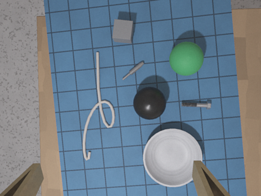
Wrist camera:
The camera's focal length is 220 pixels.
- Does the direction the gripper faces take it within 4 cm of the ball at (150, 103)?
= No
- Does the direction the gripper faces take it within 2 cm of the plug?
= No
- Tell me whether the bolt is left or right of the end effector.
= right
- tcp to the plug along the approach axis, how far
[cm] A rough figure will do. Just the number.
= 31
- How far away along the pointing direction is the bowl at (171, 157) from the gripper fingertips in cm? A rough figure will do. Just the number.
= 25
- How far is it, along the gripper's heading, from the fingertips to the ball at (150, 103) in cm? A rough figure will do. Just the number.
= 24
- How far in front of the tool tip does the bolt sit along the tool axis, ignoring sideways offset in cm? A rough figure will do. Just the number.
= 28
